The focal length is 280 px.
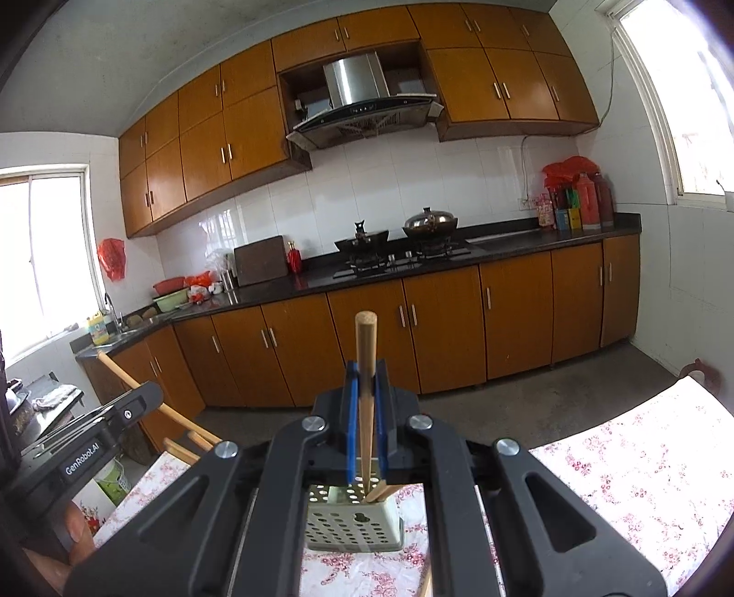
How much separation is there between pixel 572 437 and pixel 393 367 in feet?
3.80

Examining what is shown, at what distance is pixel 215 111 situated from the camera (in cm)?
135.7

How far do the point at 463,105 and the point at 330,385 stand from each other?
1760 millimetres

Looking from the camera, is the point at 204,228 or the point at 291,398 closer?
the point at 291,398

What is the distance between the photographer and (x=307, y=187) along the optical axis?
1.81 metres

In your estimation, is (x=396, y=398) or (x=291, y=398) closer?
(x=396, y=398)

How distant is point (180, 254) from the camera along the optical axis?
208.2cm

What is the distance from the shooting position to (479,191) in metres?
1.69

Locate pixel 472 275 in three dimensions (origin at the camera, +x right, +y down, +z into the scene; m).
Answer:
(0.509, -0.117, 1.284)

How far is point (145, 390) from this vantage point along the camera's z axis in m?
0.14

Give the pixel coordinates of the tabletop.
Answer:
[642, 464]

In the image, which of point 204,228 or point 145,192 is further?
point 204,228

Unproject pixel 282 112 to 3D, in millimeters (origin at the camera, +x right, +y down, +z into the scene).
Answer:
(-490, -1094, 1338)

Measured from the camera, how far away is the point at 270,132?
1376 mm

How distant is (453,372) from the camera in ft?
4.73

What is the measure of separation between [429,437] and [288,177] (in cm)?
203.8

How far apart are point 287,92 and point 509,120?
1.38 m

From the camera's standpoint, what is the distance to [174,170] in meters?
1.50
